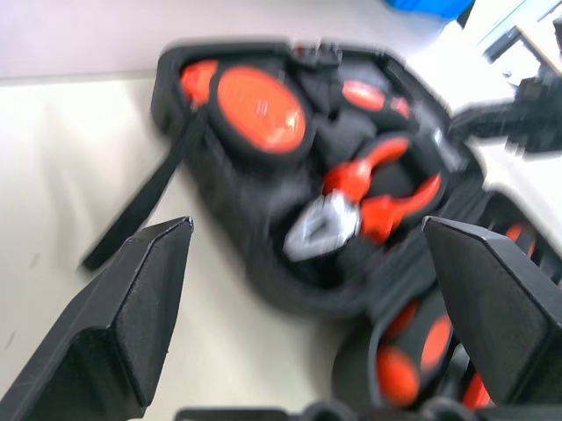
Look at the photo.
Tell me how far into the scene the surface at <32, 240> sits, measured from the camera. 11.5 cm.
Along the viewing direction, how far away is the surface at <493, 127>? 26.9 cm.
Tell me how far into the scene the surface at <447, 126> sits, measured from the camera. 29.1 cm.
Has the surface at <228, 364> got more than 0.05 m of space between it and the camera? Yes.
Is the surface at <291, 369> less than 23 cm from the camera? Yes.
